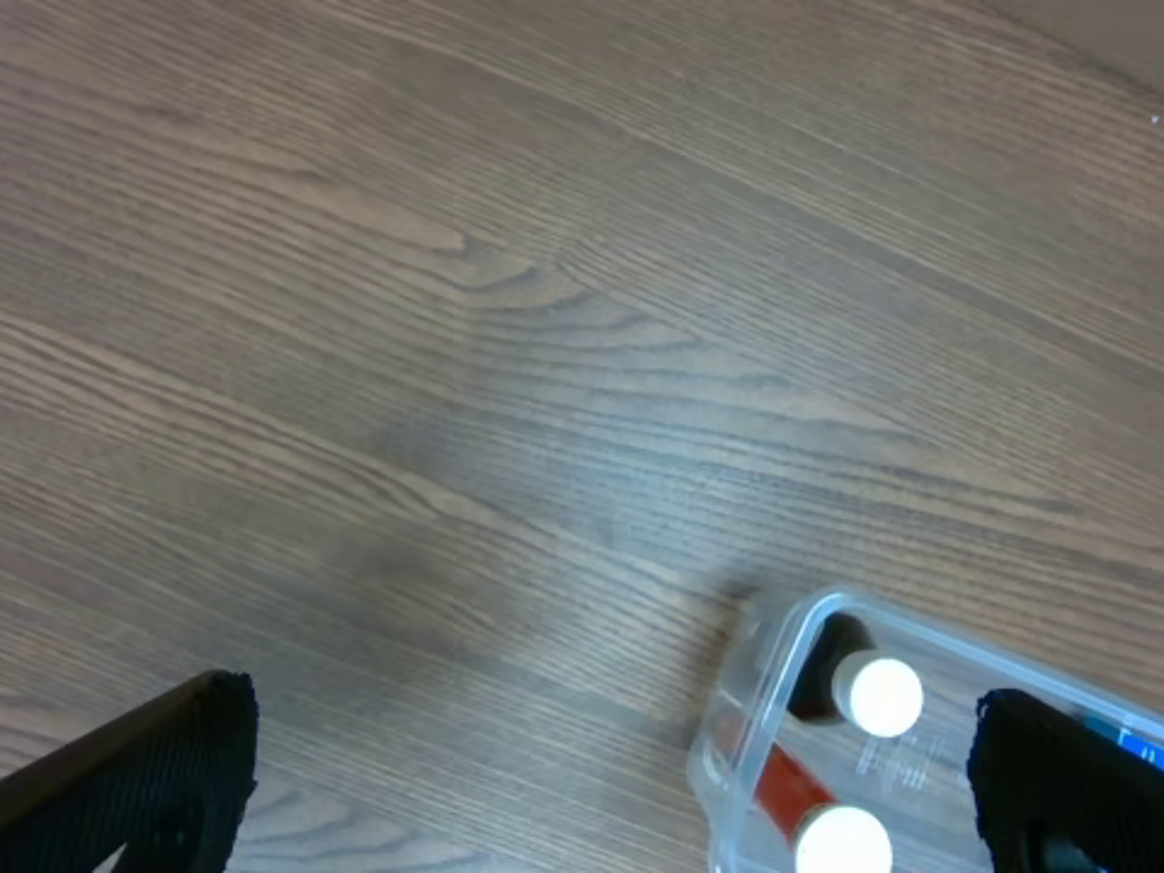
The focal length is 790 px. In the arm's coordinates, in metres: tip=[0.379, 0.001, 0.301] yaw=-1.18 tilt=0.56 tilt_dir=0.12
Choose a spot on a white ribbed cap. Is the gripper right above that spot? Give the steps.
White ribbed cap: at (881, 699)
Going straight down, the gripper lands at: (508, 550)
Error right in the picture ≈ 0.139 m
Error up in the picture ≈ -0.050 m
Picture right, in the arm's axes = (cos(yaw), sin(yaw)) = (cos(-1.18), sin(-1.18)) = (0.381, -0.925)
Picture up, in the arm's axes = (-sin(yaw), cos(yaw)) = (0.925, 0.381)
Move = error right · picture right + error up · picture up = 0.139 · (0.381, -0.925) + (-0.050) · (0.925, 0.381) = (0.007, -0.148) m
Target = tip + move = (0.379, 0.001) + (0.007, -0.148) = (0.386, -0.147) m
Distance to move = √(0.007² + (-0.148)²) = 0.148 m
Lined up (within 0.02 m)? 0.148 ≥ 0.02, so no
